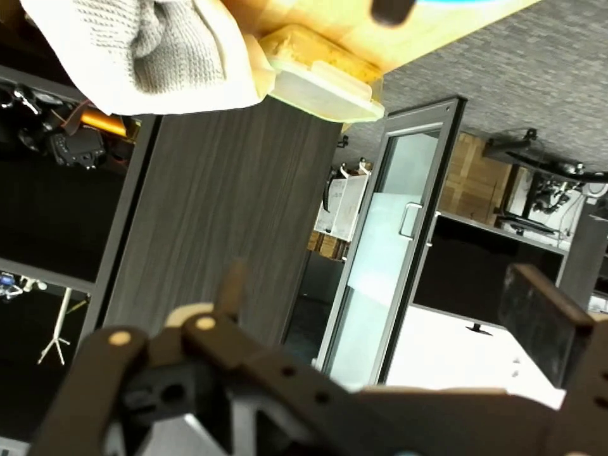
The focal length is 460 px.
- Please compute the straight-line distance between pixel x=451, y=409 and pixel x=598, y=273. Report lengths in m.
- About 4.538 m
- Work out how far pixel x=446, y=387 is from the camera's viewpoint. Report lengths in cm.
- About 354.1 cm
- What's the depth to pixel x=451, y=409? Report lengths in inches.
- About 3.6 in
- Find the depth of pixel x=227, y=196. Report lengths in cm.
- About 99.6 cm
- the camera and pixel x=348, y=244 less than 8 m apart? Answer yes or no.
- Yes
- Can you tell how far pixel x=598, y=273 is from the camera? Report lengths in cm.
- About 391.7 cm
